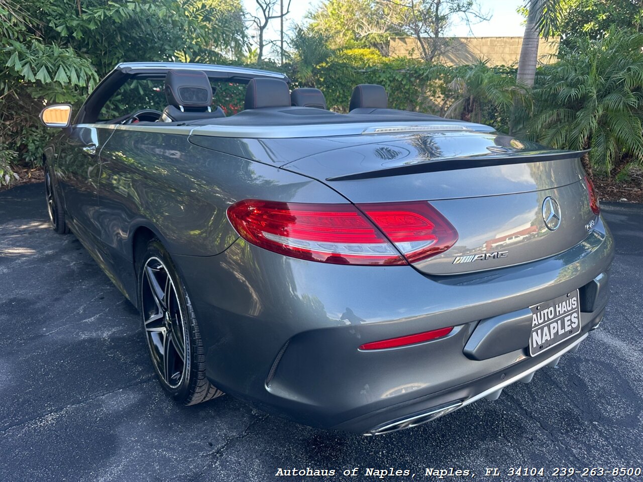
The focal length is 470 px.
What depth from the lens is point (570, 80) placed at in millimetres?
6715

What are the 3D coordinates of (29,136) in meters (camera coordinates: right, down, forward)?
(-4.69, -1.68, 7.60)

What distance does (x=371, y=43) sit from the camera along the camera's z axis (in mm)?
20984

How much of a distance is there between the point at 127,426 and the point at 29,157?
7176 millimetres

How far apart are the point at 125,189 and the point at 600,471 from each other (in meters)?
2.46

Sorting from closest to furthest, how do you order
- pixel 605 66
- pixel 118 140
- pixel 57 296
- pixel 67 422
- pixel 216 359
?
pixel 216 359 → pixel 67 422 → pixel 118 140 → pixel 57 296 → pixel 605 66

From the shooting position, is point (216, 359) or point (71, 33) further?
point (71, 33)

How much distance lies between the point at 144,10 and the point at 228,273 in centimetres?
630

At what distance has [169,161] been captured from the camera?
6.87 feet

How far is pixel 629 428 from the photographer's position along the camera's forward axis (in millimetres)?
2104

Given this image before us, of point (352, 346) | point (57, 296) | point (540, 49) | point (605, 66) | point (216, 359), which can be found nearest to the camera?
point (352, 346)

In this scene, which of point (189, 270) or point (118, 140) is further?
point (118, 140)

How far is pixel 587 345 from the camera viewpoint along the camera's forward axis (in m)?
2.88

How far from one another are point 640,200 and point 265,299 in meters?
7.58

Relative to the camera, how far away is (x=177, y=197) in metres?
1.93

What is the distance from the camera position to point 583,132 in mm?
6500

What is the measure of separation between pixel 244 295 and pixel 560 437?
5.04 ft

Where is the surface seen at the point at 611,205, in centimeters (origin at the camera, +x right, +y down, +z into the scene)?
(414, -51, 673)

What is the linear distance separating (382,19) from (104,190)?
801 inches

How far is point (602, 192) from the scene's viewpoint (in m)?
7.48

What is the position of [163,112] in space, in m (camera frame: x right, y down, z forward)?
(-1.04, -0.85, 3.11)

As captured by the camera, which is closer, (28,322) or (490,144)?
(490,144)

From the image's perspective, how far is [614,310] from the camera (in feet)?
11.1
